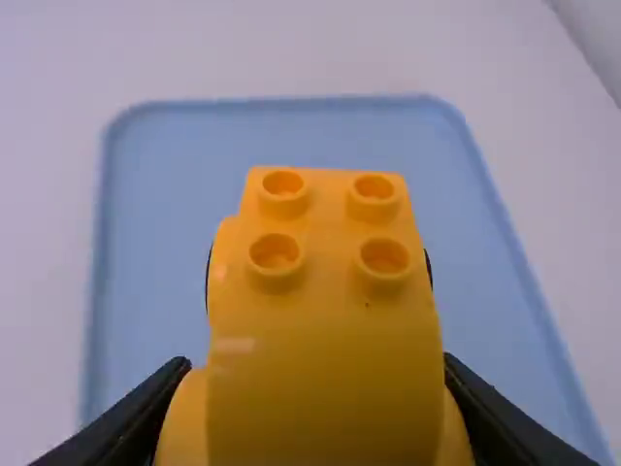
The z-distance from the camera to the yellow car at <325, 311> is 6.1 cm.
Depth-wise, of point <79, 151> and point <423, 412>, the nearer is point <423, 412>.
From where the picture was taken, the tray at <174, 194> is about 26.1 cm away.
Seen from the camera, point <66, 256> lies at a depth of 23.5 cm.
Point <517, 74> lies at roughly 37.5 cm from the camera.
Measured from the camera, the closer of point <25, 137> and point <563, 159> is point <25, 137>.
The image puts point <531, 113> at a depth of 35.1 cm.
